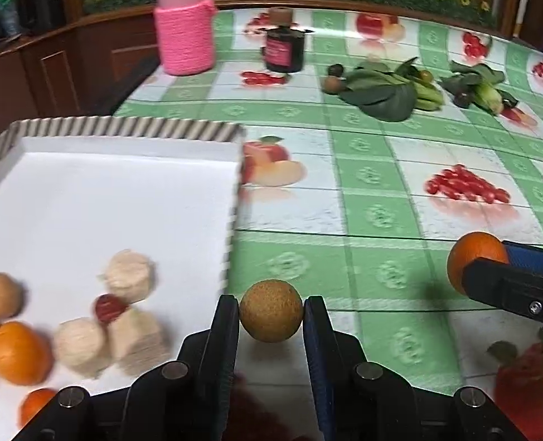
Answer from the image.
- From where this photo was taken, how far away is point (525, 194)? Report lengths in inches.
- Roughly 10.8 inches
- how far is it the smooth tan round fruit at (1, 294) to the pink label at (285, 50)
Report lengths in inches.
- Roughly 16.6 inches
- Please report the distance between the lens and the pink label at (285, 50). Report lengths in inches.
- Roughly 16.6 inches
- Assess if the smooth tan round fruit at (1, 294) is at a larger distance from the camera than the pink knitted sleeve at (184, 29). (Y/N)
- N
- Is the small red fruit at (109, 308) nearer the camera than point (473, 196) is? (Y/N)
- Y
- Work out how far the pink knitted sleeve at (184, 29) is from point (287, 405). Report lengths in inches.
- Roughly 17.0 inches
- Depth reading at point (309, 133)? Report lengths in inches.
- Roughly 12.8 inches
